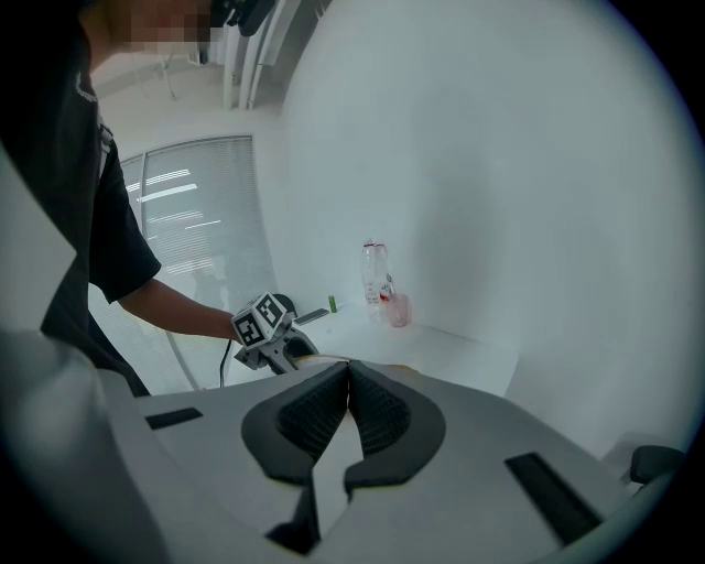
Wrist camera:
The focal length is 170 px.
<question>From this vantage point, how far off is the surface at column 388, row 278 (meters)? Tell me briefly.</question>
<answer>The surface at column 388, row 278 is at a depth of 0.58 meters.</answer>
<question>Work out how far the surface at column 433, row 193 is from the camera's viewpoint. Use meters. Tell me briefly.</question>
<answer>The z-distance from the camera to the surface at column 433, row 193 is 0.37 meters.</answer>
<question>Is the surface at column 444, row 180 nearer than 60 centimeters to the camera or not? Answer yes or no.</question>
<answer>Yes.</answer>
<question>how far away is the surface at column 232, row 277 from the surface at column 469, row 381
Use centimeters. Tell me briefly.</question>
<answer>Straight-line distance, the surface at column 469, row 381 to the surface at column 232, row 277: 160 centimeters.</answer>
